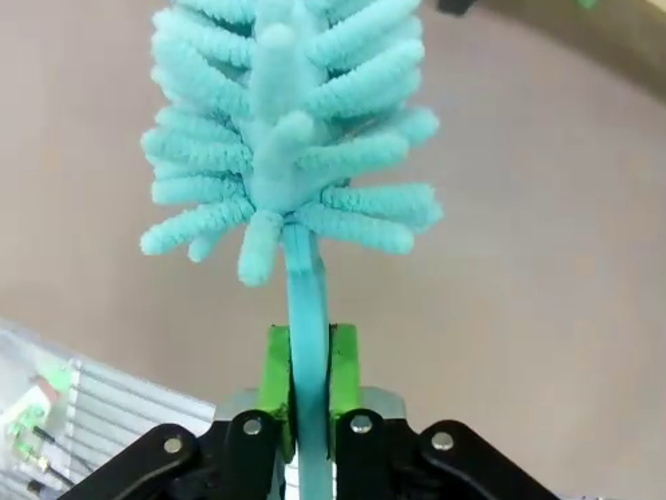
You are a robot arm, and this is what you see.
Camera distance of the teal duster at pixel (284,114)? 9.5 centimeters.
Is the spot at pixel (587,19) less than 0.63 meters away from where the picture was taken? Yep.
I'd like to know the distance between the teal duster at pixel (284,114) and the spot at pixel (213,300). 33.8 centimeters.
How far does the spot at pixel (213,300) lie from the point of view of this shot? 41.2 centimeters.
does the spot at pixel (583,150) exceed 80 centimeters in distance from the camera Nope.
